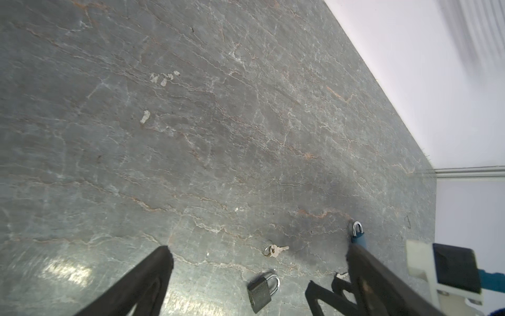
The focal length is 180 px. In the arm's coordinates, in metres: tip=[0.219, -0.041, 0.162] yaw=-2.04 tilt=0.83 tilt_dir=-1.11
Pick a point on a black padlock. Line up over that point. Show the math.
Black padlock: at (260, 293)
Spot straight below the gripper: (186, 218)
Offset right in the picture ≈ 0.103 m
Offset up in the picture ≈ -0.102 m
Picture right, in the arm's axes = (cos(yaw), sin(yaw)) = (cos(-2.04), sin(-2.04)) = (-0.452, -0.892)
Picture up, in the arm's axes = (-sin(yaw), cos(yaw)) = (0.892, -0.452)
Move = offset right × picture right + offset up × picture up = 0.103 × (-0.452, -0.892) + (-0.102) × (0.892, -0.452) = (-0.138, -0.046) m
Target = tip + move = (0.219, -0.041) + (-0.138, -0.046) = (0.081, -0.087) m
Length of the move = √((-0.138)² + (-0.046)²) = 0.145 m
Lined up before the move (within 0.02 m)? 0.145 ≥ 0.02, so no
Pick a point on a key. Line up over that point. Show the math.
Key: at (276, 249)
Spot straight below the gripper: (186, 218)
Offset right in the picture ≈ 0.141 m
Offset up in the picture ≈ -0.056 m
Picture right, in the arm's axes = (cos(yaw), sin(yaw)) = (cos(-2.04), sin(-2.04)) = (-0.452, -0.892)
Picture up, in the arm's axes = (-sin(yaw), cos(yaw)) = (0.892, -0.452)
Move = offset right × picture right + offset up × picture up = 0.141 × (-0.452, -0.892) + (-0.056) × (0.892, -0.452) = (-0.114, -0.100) m
Target = tip + move = (0.219, -0.041) + (-0.114, -0.100) = (0.105, -0.141) m
Length of the move = √((-0.114)² + (-0.100)²) = 0.152 m
Lined up before the move (within 0.02 m)? 0.152 ≥ 0.02, so no
